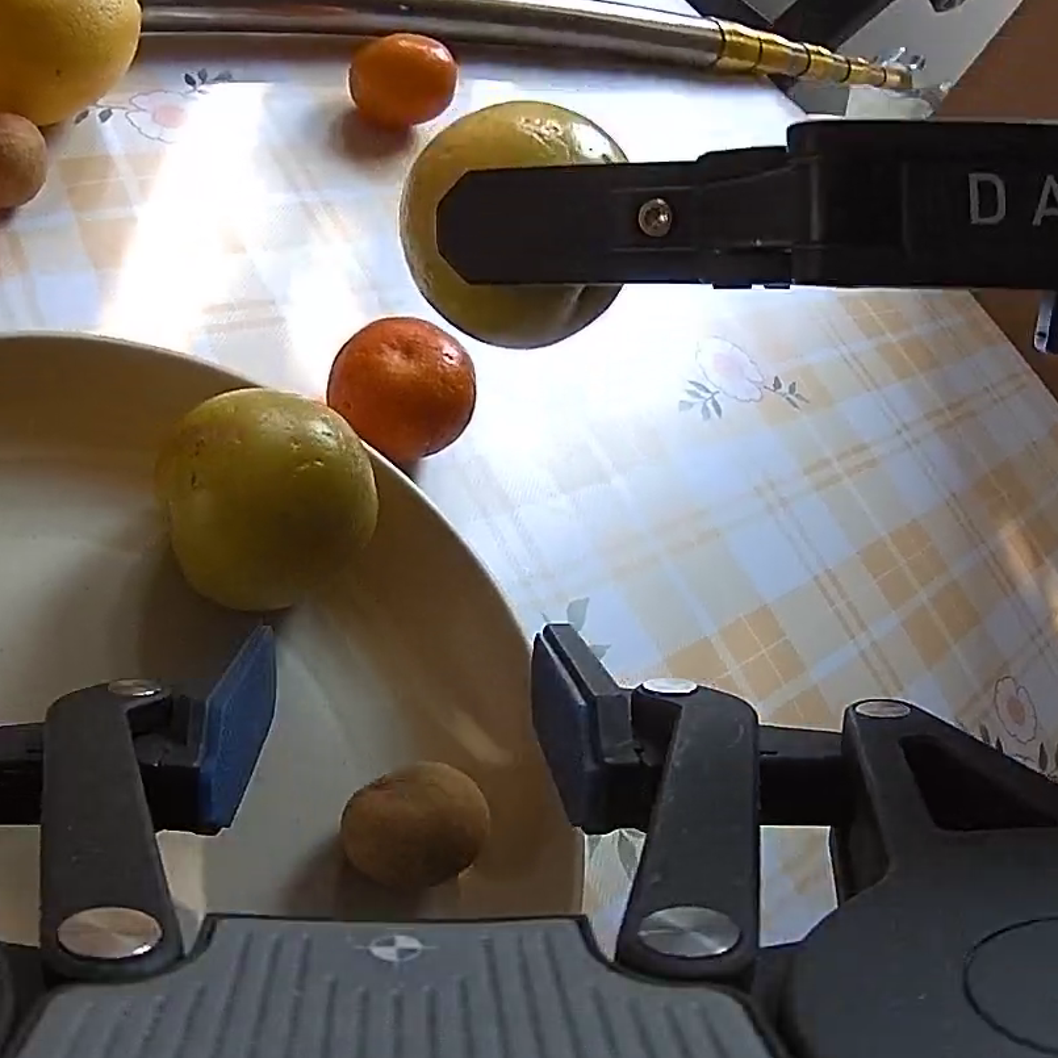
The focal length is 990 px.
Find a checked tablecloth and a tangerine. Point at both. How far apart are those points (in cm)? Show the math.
Checked tablecloth: pixel (747, 522), depth ≈ 29.9 cm
Tangerine: pixel (401, 387), depth ≈ 24.2 cm
Offset across the image ≈ 11.8 cm
Depth offset = 29.9 - 24.2 = 5.7 cm
Straight-line distance = √(offset across the image² + depth offset²) = √(11.8² + 5.7²) = 13.1 cm
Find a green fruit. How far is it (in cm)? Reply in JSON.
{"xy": [510, 154], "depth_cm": 15.9}
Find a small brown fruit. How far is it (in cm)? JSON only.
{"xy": [414, 827], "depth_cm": 17.5}
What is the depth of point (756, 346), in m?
0.36
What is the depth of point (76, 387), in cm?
21.3
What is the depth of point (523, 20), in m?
0.42
